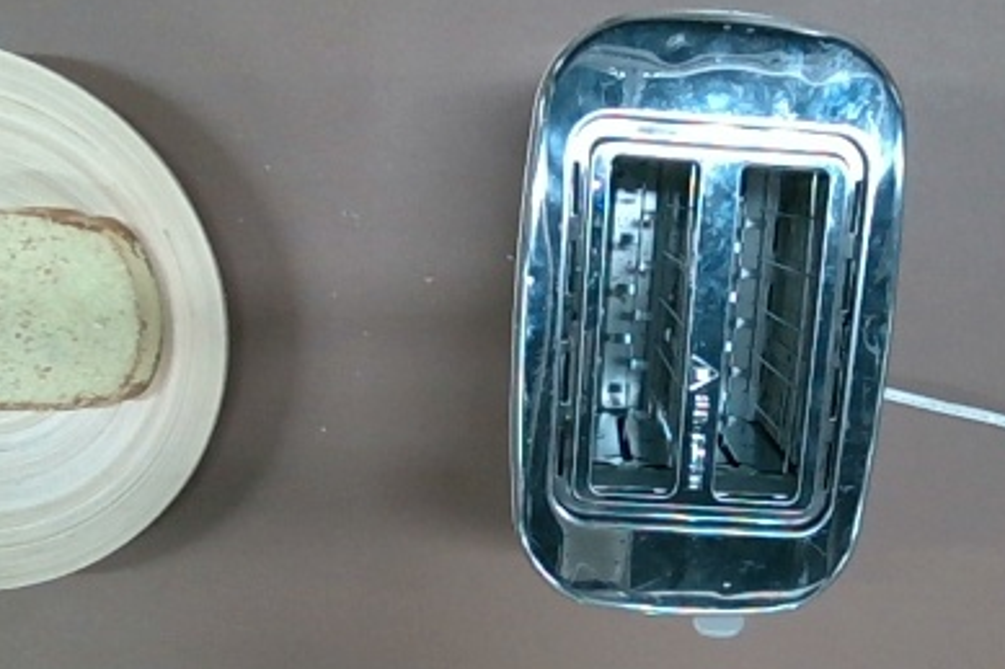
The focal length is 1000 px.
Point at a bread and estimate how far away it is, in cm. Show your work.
Position in the image: (21, 306)
Endpoints: (18, 210), (18, 409)
Span in pixels = 409 - 210 = 199 px
True span ≈ 11.0 cm
Depth = focal length * true span / span in pixels = 1000 * 11.0 / 199 = 55.3 cm
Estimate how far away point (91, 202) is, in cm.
54.5
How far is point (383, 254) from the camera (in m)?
0.578
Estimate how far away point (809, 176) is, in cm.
43.6
